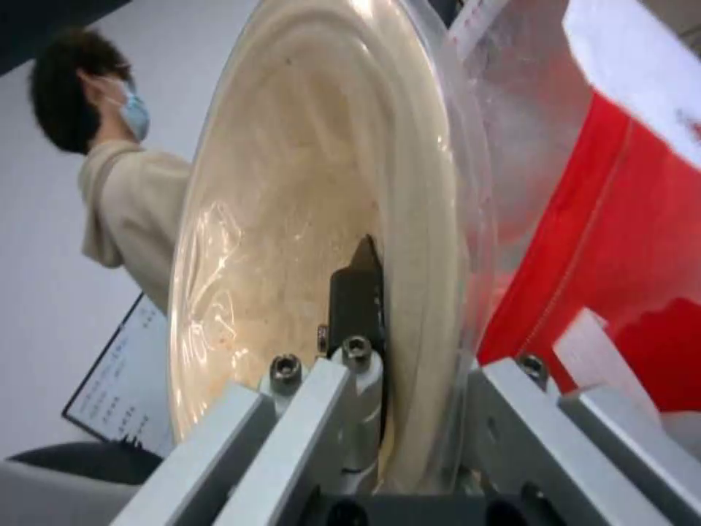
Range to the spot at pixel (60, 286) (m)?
2.29
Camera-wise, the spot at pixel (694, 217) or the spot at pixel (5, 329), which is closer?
spot at pixel (694, 217)
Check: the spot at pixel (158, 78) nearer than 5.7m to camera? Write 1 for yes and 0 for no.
1
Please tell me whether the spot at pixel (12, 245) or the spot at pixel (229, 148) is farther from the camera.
spot at pixel (12, 245)
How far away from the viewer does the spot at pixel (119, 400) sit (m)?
2.11
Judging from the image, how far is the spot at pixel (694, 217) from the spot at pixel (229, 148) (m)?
0.25
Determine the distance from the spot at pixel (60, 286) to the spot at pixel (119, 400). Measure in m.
0.74
